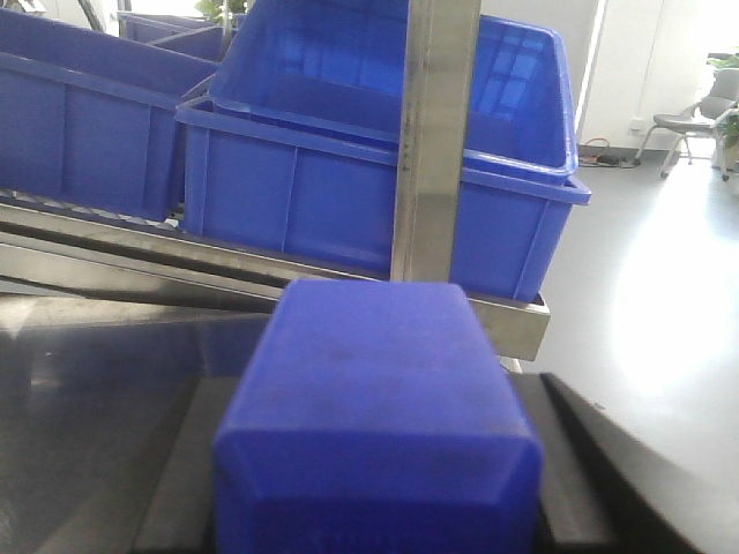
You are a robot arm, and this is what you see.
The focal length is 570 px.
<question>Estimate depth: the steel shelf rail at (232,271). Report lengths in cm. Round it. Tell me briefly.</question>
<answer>From the viewpoint of this photo, the steel shelf rail at (232,271) is 68 centimetres away.</answer>
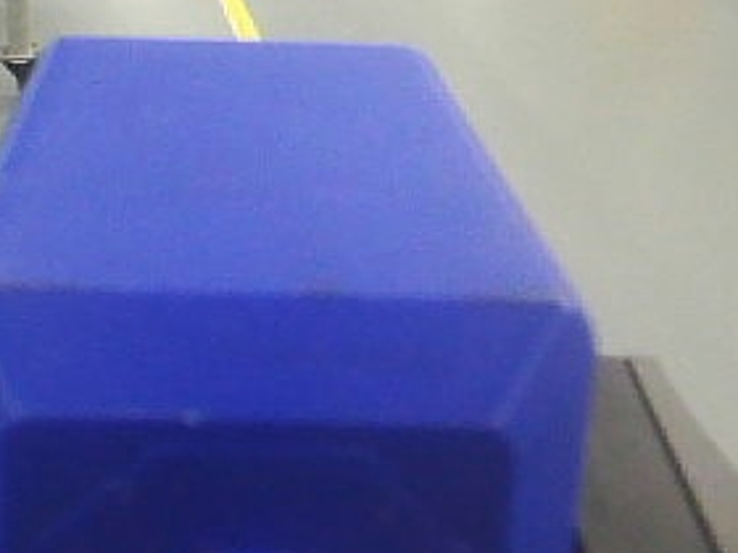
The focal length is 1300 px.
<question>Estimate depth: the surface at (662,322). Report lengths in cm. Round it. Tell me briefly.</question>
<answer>From the viewpoint of this photo, the surface at (662,322) is 196 centimetres away.</answer>
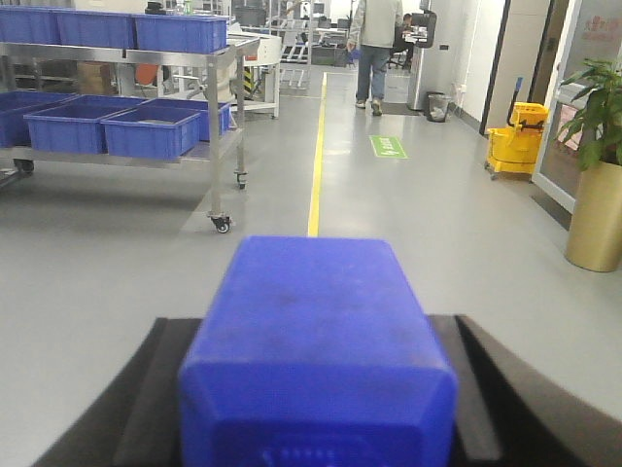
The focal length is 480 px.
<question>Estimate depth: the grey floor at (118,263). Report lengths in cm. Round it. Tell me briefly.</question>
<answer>From the viewpoint of this photo, the grey floor at (118,263) is 211 centimetres away.</answer>
